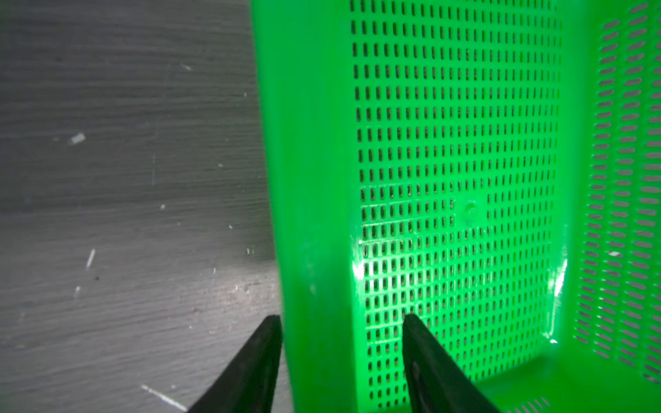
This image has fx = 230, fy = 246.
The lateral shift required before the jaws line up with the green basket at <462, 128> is 9 centimetres right.
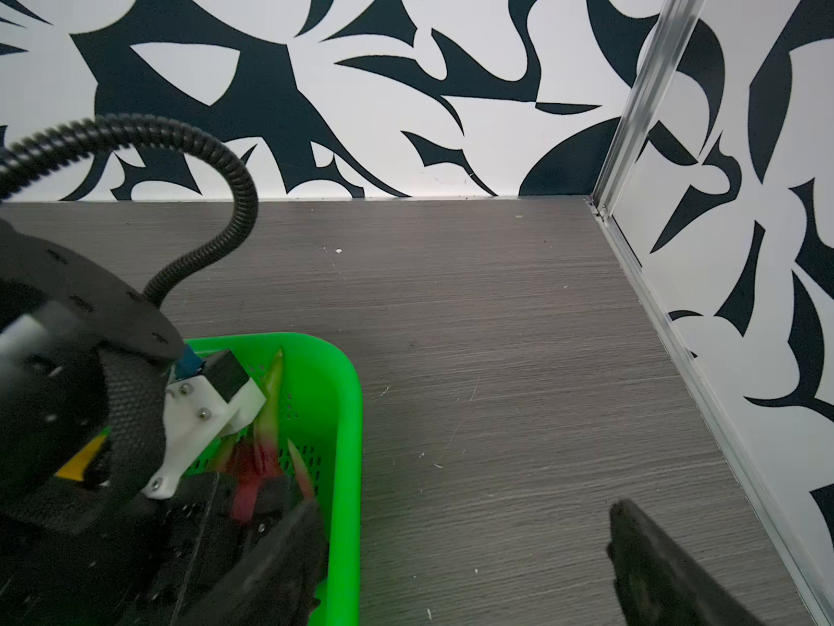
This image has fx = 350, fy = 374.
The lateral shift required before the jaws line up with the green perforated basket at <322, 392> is 11 centimetres left.
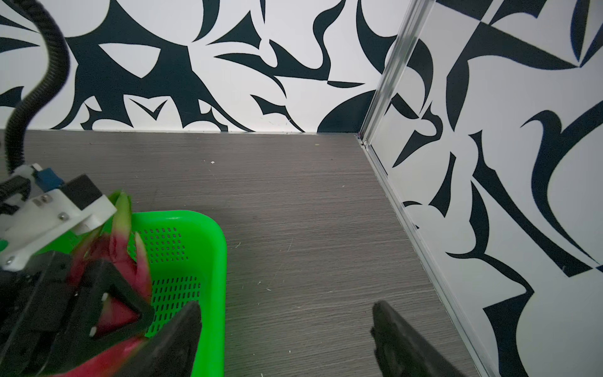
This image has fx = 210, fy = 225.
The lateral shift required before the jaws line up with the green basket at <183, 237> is 14 centimetres left.
